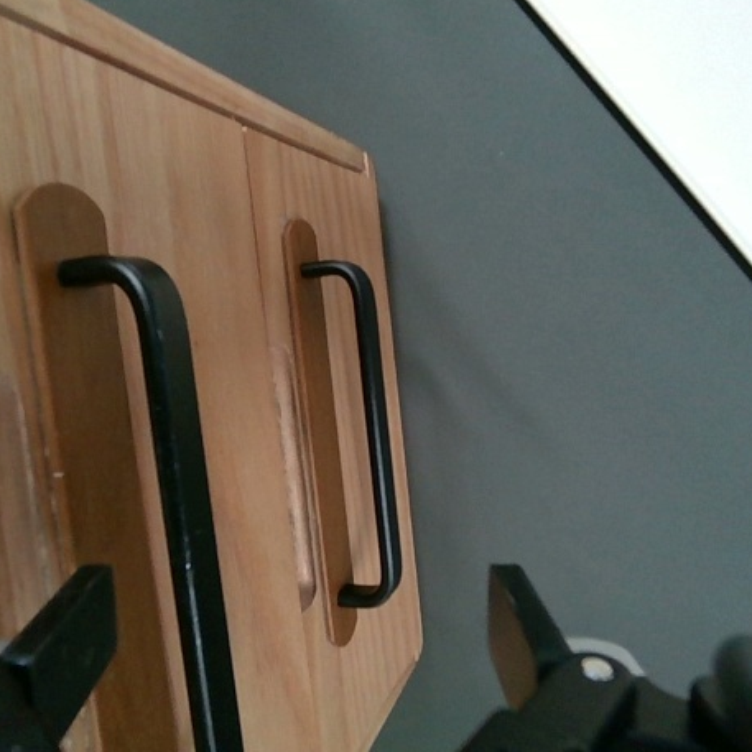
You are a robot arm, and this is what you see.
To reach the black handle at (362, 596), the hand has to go right.
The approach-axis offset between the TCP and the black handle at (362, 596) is 6 in.
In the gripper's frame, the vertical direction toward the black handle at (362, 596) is down.
